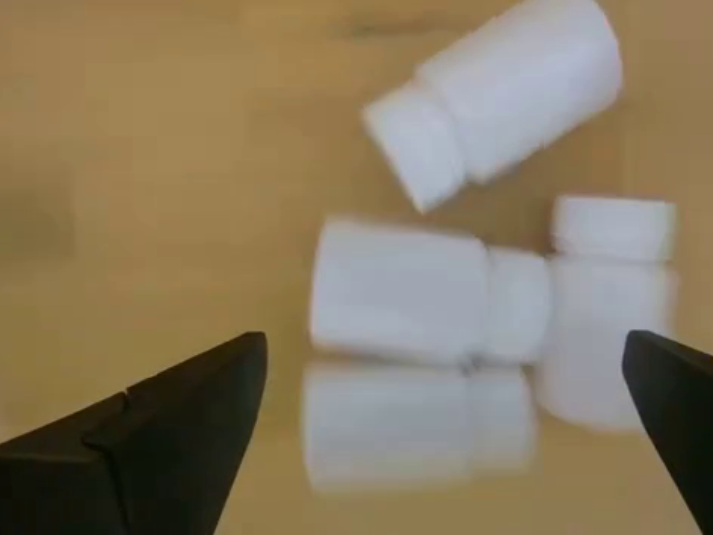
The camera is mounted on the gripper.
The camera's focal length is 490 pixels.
Is nudging the cap located at (604,227) to the left in the camera frame the way to close the gap between it and the gripper? yes
Scrolling through this picture from its lower end, which of the bottle located at (527,76) or the cap located at (604,227) do you come across first? the cap
With pixel rows counted downward from the top edge, which has the larger row number, the bottle located at (527,76) or the cap located at (604,227)? the cap
